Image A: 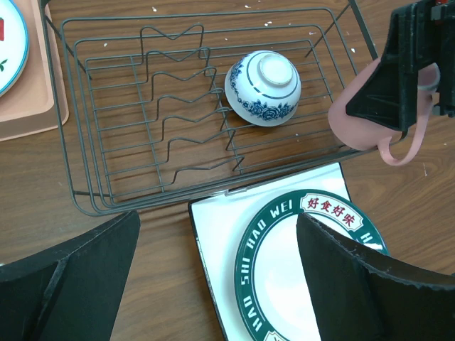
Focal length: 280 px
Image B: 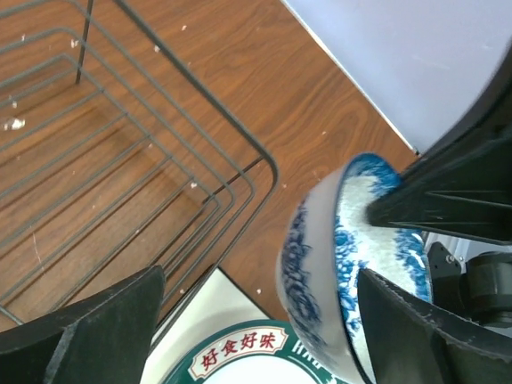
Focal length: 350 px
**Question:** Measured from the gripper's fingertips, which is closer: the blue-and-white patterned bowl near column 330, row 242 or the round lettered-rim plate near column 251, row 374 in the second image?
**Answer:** the blue-and-white patterned bowl

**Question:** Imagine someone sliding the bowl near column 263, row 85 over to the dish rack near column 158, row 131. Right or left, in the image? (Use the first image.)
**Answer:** left

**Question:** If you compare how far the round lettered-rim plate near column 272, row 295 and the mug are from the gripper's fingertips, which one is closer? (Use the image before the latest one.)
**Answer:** the round lettered-rim plate

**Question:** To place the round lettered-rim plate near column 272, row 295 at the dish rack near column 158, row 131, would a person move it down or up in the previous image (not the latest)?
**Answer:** up

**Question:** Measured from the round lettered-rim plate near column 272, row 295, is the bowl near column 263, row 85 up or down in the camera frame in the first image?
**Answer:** up

